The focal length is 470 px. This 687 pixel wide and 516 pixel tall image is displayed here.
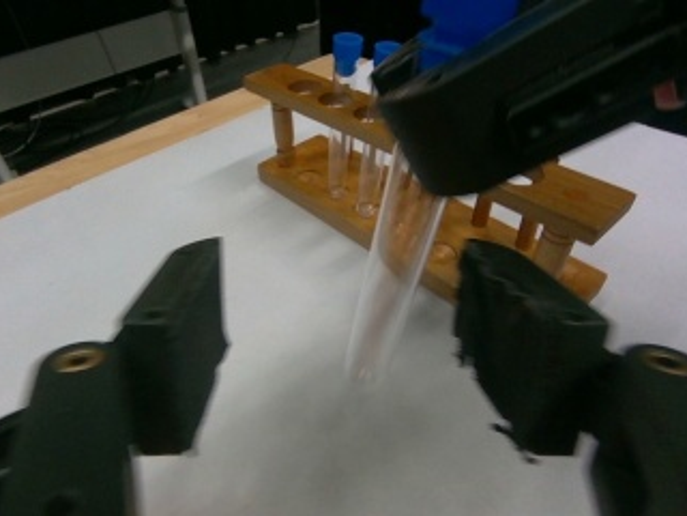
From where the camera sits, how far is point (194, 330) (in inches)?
3.12

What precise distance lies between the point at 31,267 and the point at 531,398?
13.25 inches

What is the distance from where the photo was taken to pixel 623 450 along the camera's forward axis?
6.7 centimetres

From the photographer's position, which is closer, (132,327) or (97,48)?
(132,327)

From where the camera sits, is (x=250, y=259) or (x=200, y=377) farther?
(x=250, y=259)

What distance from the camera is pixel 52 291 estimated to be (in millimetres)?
289

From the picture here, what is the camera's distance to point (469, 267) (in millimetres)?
98

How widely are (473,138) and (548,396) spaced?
0.044m

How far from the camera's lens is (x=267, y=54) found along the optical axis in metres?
2.326

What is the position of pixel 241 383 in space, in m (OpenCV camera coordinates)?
(-0.054, 0.066, 0.239)

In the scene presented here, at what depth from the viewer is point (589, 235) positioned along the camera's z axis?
197 millimetres

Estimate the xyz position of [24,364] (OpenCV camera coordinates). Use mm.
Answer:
(-182, 61, 248)

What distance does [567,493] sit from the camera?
202mm

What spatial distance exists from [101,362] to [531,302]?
6.7cm

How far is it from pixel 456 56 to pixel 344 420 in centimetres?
18.1

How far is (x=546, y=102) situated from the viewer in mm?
78

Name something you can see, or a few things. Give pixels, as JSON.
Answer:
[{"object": "wooden rack", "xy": [445, 203]}]

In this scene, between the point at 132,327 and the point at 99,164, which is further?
the point at 99,164
